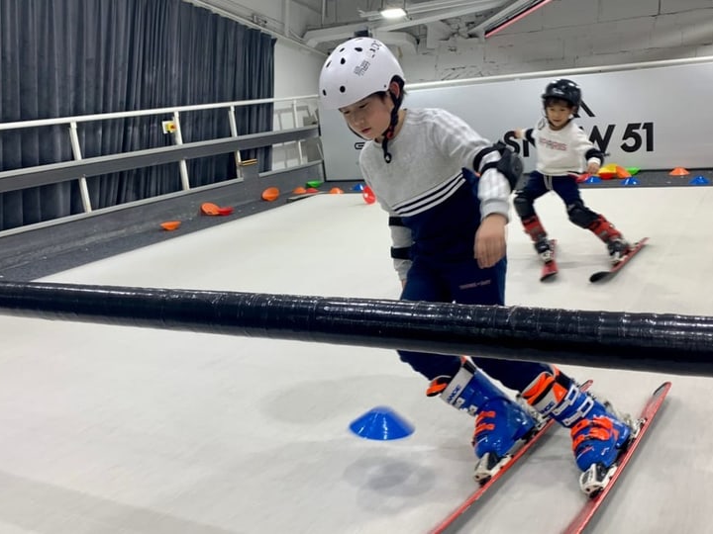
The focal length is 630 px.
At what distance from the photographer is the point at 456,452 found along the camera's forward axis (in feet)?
6.58

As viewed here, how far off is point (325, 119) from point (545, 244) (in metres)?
5.82

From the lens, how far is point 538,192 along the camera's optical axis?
13.6 ft

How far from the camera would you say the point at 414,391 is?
248 cm

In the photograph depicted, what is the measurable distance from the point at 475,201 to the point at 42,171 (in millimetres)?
4799

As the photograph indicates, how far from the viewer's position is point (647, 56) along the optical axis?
1010cm

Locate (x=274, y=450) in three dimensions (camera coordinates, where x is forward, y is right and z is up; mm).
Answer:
(2118, -273, -615)

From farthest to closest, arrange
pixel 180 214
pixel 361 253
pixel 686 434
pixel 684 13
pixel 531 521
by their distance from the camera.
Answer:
1. pixel 684 13
2. pixel 180 214
3. pixel 361 253
4. pixel 686 434
5. pixel 531 521

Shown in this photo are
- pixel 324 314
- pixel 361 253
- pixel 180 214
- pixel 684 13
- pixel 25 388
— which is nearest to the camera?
pixel 324 314

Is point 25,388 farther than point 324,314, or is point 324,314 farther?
point 25,388

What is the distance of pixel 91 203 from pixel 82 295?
543 centimetres

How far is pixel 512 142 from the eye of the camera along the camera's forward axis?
8025mm

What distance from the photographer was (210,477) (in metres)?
1.99

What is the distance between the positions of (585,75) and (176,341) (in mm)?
6607

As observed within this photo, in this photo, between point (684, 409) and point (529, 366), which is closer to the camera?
point (529, 366)

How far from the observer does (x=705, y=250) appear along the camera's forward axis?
4.09m

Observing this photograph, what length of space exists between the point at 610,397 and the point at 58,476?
6.31ft

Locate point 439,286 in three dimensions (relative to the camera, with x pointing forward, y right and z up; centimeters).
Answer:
(193, 25, -6)

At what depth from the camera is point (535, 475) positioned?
1843 millimetres

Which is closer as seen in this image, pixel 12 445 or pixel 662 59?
pixel 12 445

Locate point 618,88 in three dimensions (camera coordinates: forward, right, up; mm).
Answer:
(7683, 3223, 2199)

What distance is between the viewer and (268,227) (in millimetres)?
6218

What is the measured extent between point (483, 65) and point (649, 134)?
4.54m
